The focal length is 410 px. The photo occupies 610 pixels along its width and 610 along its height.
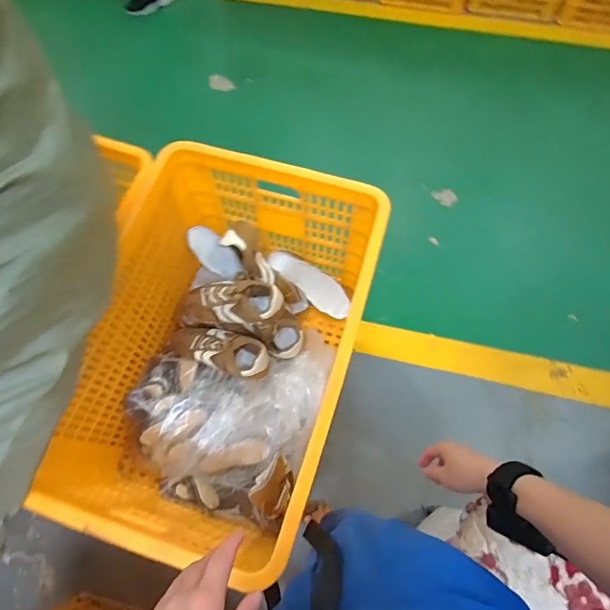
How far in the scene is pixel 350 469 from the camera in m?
1.172

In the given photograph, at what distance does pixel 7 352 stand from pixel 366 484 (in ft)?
3.238

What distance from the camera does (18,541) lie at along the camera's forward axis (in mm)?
1068

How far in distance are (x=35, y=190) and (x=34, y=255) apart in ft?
0.228

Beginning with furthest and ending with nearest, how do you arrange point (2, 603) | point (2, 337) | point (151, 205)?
point (2, 603)
point (151, 205)
point (2, 337)

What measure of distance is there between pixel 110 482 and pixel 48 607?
573mm

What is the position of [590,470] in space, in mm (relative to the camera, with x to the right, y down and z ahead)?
(837, 487, 1206)

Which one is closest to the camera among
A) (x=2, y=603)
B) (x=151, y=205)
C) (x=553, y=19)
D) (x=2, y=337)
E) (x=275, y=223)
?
(x=2, y=337)

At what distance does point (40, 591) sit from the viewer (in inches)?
42.33

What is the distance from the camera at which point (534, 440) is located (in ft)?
4.125

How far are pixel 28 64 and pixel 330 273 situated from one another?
2.202 ft

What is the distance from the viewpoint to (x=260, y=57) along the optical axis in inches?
83.32

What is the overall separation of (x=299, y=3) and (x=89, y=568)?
8.733 ft

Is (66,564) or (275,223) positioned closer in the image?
(275,223)

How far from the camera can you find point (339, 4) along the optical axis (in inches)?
85.18

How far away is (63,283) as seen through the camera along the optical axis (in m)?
0.489

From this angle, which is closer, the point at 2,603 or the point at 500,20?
the point at 2,603

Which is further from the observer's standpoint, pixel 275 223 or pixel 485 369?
pixel 485 369

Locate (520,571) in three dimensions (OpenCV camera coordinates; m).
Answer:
(0.299, 0.369, 0.570)

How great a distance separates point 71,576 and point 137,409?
69.5cm

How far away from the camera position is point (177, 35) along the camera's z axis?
190.6 cm

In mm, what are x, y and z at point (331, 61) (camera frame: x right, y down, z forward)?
(147, -1354, 2287)

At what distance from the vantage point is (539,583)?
0.563 meters
